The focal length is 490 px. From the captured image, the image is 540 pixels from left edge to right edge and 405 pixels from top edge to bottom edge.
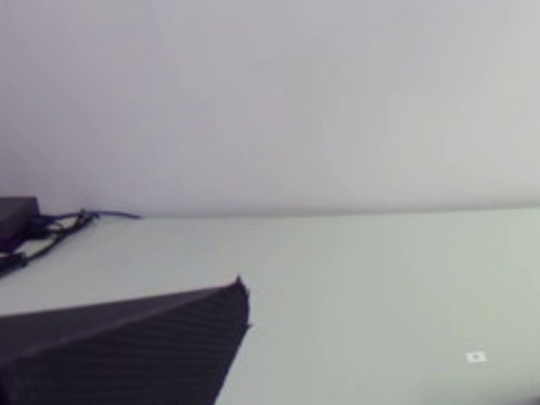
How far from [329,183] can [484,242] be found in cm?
26.3

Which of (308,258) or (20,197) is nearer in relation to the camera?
(308,258)

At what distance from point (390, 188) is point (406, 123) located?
0.111 meters

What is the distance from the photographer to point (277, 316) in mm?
546

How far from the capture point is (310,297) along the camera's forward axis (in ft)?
1.895

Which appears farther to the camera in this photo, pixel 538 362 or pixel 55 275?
pixel 55 275

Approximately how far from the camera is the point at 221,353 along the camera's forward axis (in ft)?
0.306

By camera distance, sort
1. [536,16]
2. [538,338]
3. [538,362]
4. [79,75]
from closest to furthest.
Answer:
1. [538,362]
2. [538,338]
3. [536,16]
4. [79,75]

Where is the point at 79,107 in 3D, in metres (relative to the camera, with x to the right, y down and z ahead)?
(-0.337, -0.153, 0.802)

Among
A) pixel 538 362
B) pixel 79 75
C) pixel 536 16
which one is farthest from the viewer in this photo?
pixel 79 75

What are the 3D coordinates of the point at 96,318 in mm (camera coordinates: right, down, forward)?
(-26, 17, 68)

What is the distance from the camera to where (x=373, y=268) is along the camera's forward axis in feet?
2.048

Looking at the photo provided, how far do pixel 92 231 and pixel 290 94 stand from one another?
0.406m

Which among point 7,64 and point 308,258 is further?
point 7,64

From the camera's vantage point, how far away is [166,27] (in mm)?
735

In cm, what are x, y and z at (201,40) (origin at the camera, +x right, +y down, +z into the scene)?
(-11.5, -24.6, 73.5)

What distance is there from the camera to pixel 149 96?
30.65 inches

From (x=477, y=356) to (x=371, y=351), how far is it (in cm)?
10.6

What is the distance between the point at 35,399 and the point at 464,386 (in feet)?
1.396

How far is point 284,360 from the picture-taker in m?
0.472

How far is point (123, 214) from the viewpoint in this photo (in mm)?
862

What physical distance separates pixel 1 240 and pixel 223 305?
0.791m

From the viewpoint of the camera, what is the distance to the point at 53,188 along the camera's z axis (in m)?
0.865
